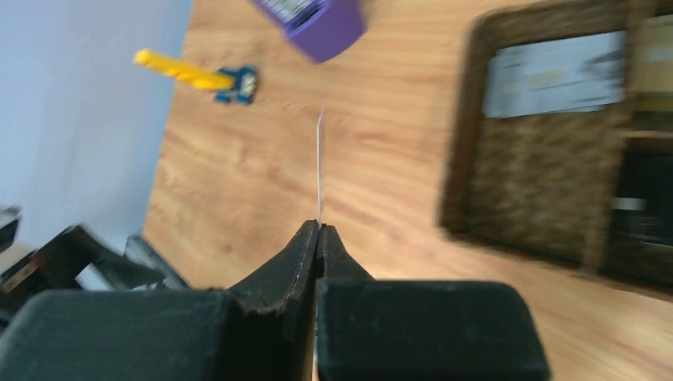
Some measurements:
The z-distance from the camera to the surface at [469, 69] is twenty-nine centimetres.
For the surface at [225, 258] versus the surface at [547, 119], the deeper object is the surface at [225, 258].
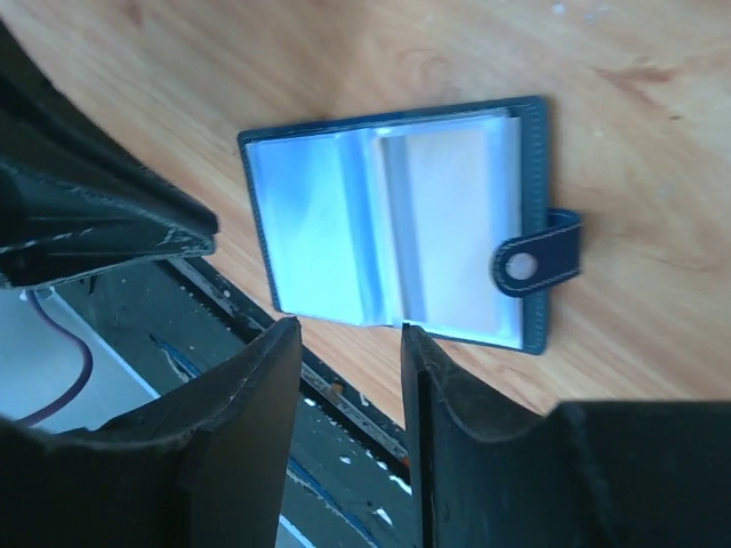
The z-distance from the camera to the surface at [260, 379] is ten centimetres.
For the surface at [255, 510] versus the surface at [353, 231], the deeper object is the surface at [353, 231].
